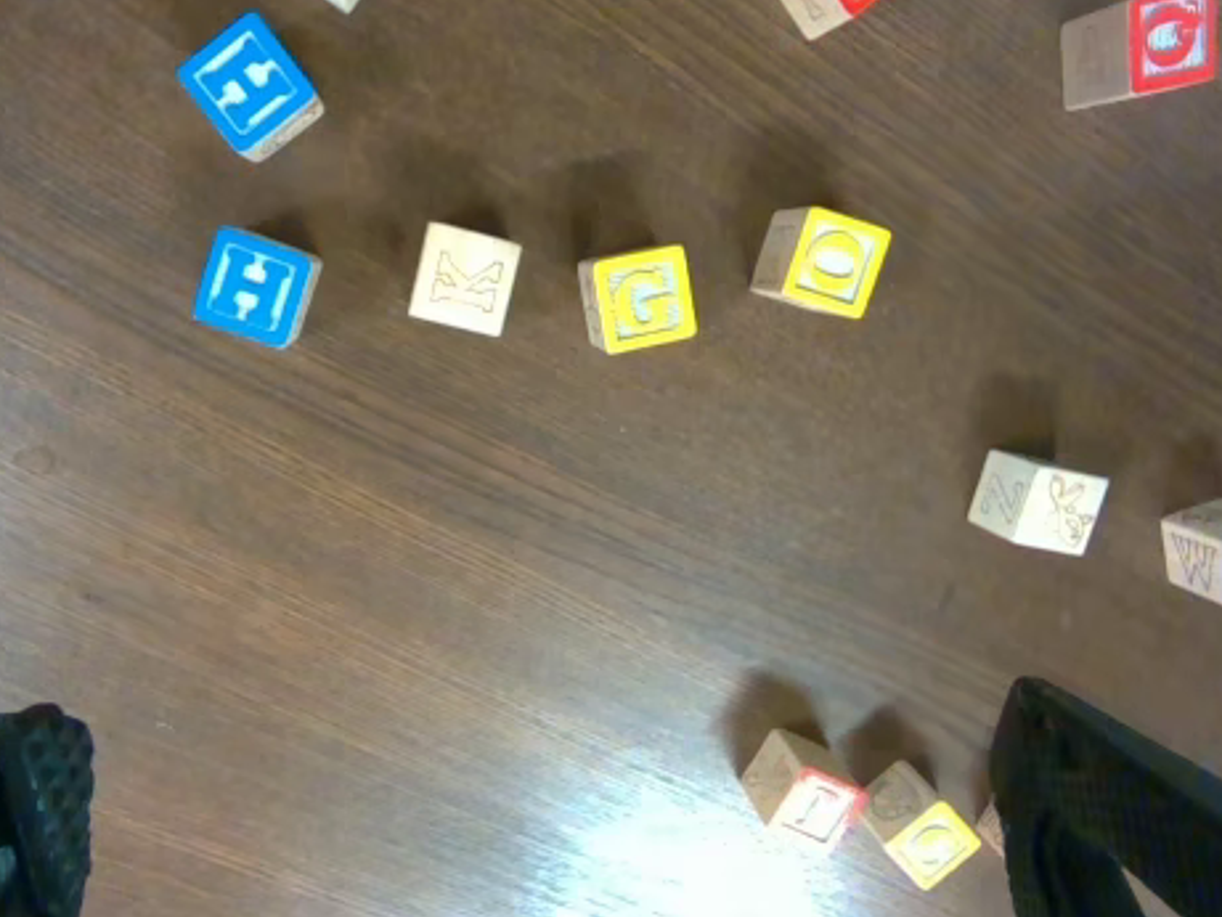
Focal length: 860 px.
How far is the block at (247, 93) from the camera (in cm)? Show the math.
Real span ≈ 3.1 cm
Edge pixels: (212, 122), (293, 58)
Span in pixels = √((293 − 212)² + (122 − 58)²) = 103 px
Distance = focal length × real span / span in pixels = 860 × 3.1 / 103 = 25.9 cm
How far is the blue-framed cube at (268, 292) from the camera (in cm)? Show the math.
Real span ≈ 3.3 cm
Edge pixels: (204, 271), (307, 305)
Span in pixels = √((307 − 204)² + (305 − 271)²) = 108 px
Distance = focal length × real span / span in pixels = 860 × 3.3 / 108 = 26.3 cm
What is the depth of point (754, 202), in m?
0.31
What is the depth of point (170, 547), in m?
0.31
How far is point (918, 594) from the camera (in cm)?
34.7
